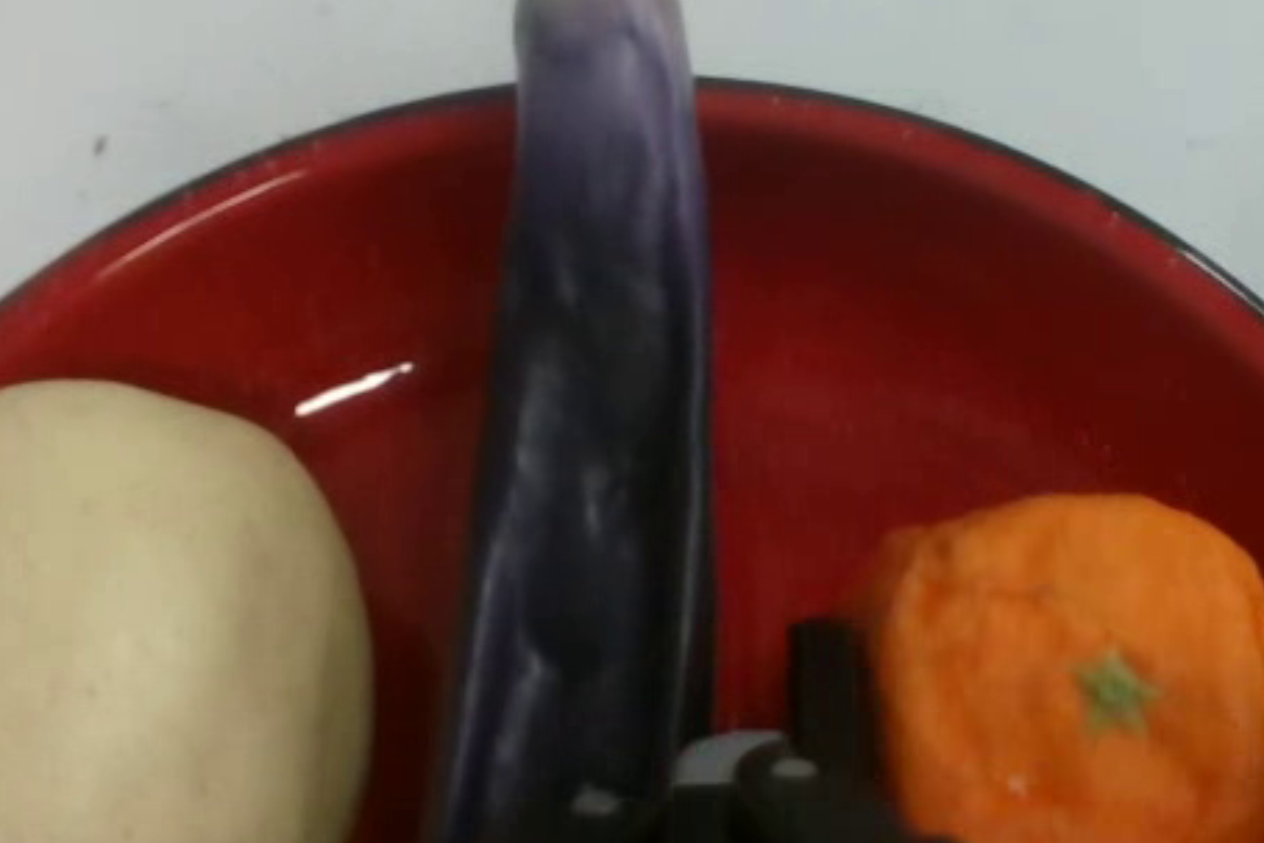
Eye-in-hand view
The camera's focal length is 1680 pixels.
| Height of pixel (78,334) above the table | 3 centimeters |
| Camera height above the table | 24 centimeters |
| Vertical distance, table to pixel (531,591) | 5 centimeters |
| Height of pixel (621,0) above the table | 6 centimeters |
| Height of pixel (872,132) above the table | 4 centimeters |
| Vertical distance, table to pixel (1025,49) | 0 centimeters |
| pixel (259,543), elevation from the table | 5 centimeters |
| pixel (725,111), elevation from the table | 4 centimeters |
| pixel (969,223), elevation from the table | 3 centimeters |
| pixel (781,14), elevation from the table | 0 centimeters |
